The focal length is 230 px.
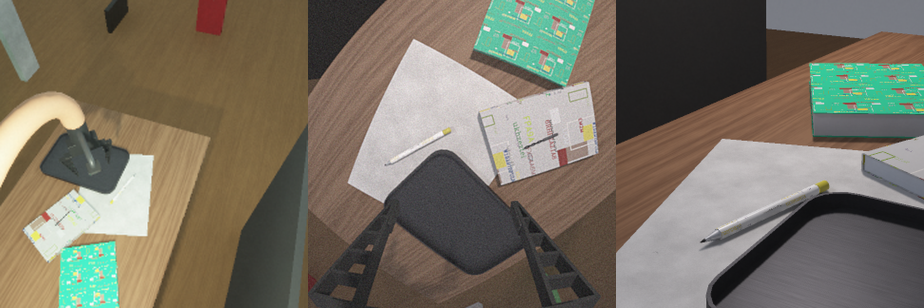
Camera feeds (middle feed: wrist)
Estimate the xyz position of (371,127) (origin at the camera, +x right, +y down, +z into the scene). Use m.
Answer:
(-0.162, -0.048, 0.385)

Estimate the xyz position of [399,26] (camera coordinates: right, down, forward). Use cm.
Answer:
(-10.4, -21.1, 32.6)

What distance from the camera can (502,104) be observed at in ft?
1.207

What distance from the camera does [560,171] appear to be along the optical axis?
1.367 ft

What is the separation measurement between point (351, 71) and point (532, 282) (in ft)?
6.303

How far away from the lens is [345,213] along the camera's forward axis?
1.487 feet

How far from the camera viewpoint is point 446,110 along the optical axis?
37.6cm

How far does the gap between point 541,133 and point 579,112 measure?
8.2cm

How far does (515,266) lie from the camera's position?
1.535 meters

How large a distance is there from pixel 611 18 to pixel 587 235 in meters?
1.581

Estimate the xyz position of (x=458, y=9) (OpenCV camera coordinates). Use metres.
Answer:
(-0.005, -0.235, 0.317)

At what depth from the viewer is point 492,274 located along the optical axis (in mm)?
517

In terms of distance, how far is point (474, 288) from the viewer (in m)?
1.629

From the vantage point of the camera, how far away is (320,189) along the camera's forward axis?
1.420 ft

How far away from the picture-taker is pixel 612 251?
60.40 inches
